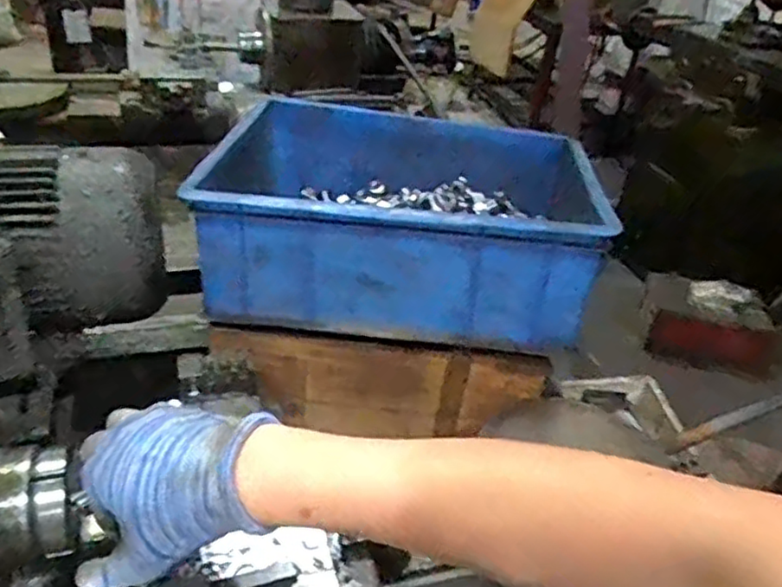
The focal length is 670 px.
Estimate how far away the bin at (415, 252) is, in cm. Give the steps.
Edge pixels: (178, 188), (620, 233)
Actual size ≈ 49.0 cm
Apparent size = √((620 − 178)² + (233 − 188)²) = 444 px
Depth = focal length × actual size ÷ apparent size = 670 × 49.0 ÷ 444 = 73.9 cm
